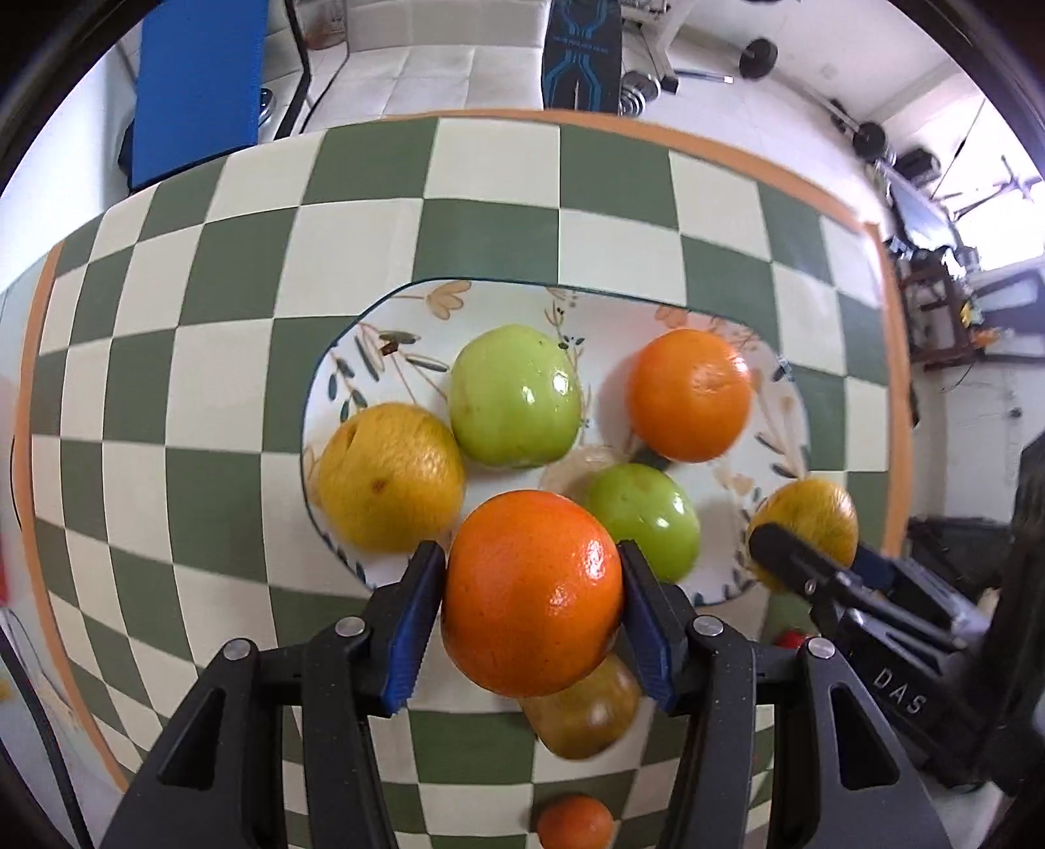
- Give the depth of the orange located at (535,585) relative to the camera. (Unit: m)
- About 0.086 meters.
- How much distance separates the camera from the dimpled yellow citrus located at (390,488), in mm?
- Roughly 130 millimeters.
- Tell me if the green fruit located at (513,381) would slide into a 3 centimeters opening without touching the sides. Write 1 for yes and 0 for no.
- 0
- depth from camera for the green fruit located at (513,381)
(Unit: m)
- Approximately 0.147 meters.
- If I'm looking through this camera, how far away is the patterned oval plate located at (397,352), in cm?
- It's roughly 18.3 centimeters from the lens.
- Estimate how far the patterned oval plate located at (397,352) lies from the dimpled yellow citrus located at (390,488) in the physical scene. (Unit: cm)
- Close to 8.1 centimeters.
